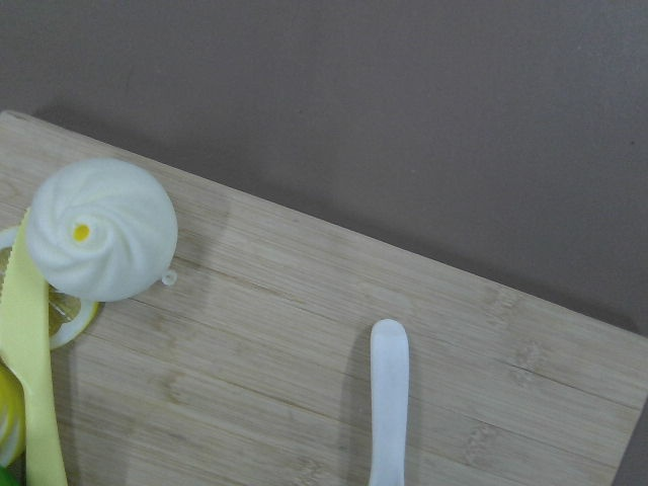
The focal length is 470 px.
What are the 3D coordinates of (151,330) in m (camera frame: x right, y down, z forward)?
(-0.081, 0.039, 0.219)

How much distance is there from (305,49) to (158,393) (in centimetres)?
17.8

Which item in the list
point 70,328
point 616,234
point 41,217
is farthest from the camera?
point 616,234

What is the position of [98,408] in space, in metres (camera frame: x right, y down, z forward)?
(-0.106, 0.077, 0.222)

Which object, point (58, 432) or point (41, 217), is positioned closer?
point (41, 217)

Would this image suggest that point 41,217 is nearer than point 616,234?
Yes

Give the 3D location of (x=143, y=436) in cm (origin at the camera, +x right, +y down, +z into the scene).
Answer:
(-8.6, 9.1, 22.3)

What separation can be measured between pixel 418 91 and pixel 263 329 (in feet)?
0.447

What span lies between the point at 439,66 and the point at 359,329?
0.435 feet

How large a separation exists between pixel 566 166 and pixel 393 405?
0.144 metres

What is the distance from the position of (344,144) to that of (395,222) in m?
0.046

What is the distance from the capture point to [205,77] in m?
0.226

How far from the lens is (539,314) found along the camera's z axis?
0.226 m

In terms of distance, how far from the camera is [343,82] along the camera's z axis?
22.8 cm

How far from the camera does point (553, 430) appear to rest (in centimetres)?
23.0

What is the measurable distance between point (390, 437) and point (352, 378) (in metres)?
0.031

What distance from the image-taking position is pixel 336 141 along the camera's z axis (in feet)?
0.753

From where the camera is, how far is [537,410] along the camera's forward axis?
229 mm

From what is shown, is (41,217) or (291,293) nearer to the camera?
(41,217)

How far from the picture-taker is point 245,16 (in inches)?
8.85

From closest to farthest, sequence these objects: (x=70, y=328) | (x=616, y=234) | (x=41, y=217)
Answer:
(x=41, y=217) → (x=70, y=328) → (x=616, y=234)

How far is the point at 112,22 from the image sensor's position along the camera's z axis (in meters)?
0.224

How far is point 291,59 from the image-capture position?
22.6 cm
